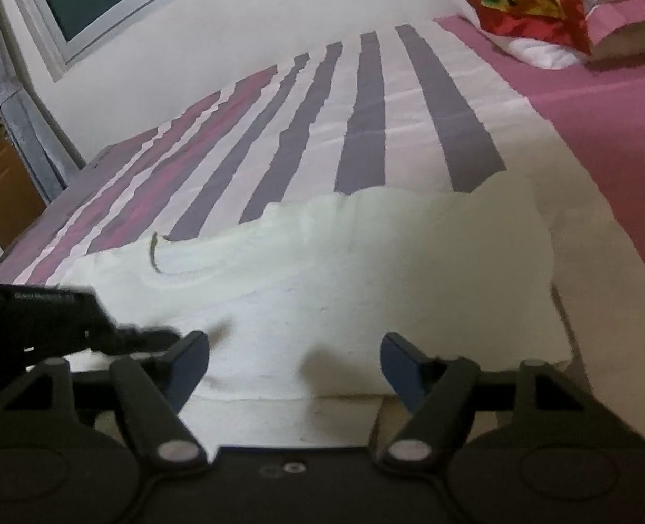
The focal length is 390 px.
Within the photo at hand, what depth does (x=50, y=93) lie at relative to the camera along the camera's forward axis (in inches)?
46.17

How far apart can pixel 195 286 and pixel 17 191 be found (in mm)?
1834

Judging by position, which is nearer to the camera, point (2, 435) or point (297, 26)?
point (2, 435)

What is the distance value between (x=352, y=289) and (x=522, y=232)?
0.116 m

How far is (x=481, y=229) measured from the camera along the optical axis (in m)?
0.245

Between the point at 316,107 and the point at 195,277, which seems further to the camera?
the point at 316,107

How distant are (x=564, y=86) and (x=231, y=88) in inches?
38.70

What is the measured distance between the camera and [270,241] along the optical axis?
12.71 inches

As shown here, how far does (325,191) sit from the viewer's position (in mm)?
358

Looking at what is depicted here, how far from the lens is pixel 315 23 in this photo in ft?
3.291

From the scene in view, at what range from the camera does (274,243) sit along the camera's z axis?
318mm

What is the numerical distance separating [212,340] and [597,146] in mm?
340

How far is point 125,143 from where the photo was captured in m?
1.198

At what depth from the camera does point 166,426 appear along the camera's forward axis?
63 millimetres

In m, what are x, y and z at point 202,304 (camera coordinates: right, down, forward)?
(-0.093, 0.034, 0.292)

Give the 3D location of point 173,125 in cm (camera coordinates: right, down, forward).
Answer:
(-43.8, -40.3, 105.3)

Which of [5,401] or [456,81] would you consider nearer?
[5,401]

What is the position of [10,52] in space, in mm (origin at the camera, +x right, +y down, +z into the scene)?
(-1243, -834, 1027)

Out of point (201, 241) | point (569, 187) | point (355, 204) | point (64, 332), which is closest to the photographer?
point (64, 332)

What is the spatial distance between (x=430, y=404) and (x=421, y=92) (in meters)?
0.495

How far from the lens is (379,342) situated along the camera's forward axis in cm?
20.9

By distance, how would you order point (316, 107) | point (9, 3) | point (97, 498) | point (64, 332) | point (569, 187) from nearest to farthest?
point (97, 498)
point (64, 332)
point (569, 187)
point (316, 107)
point (9, 3)

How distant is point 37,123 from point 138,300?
136.7 cm
